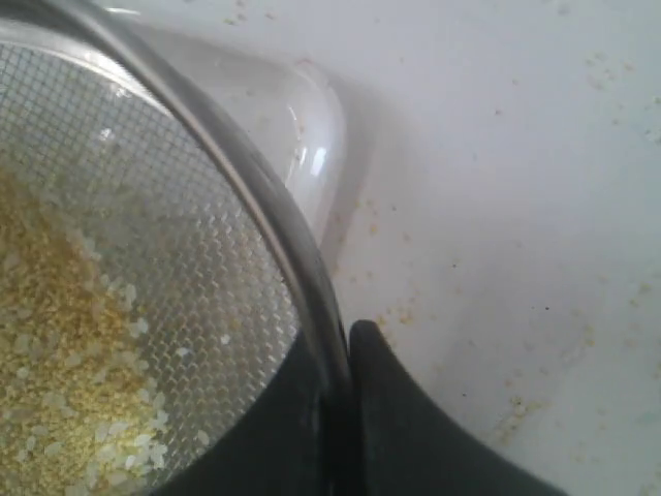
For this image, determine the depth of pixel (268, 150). It's roughly 6.8 in from the lens.
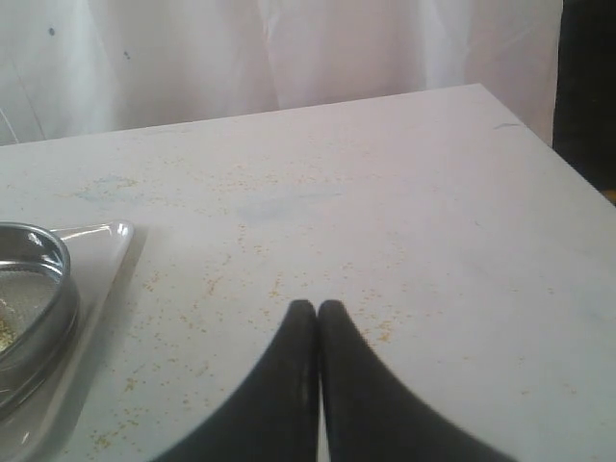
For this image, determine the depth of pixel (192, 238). It's roughly 17.7 in from the lens.
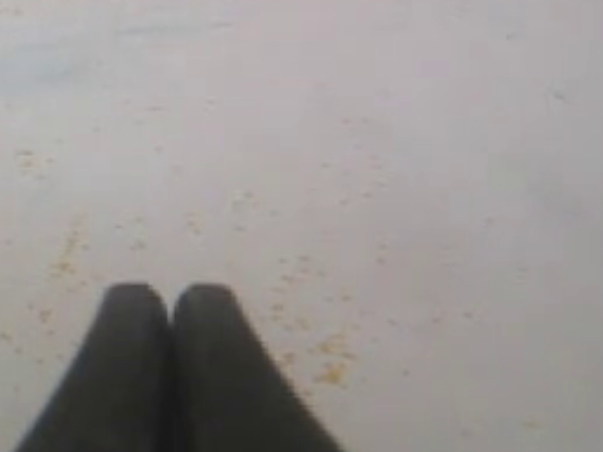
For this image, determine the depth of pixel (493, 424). It's roughly 12.6 in from the lens.
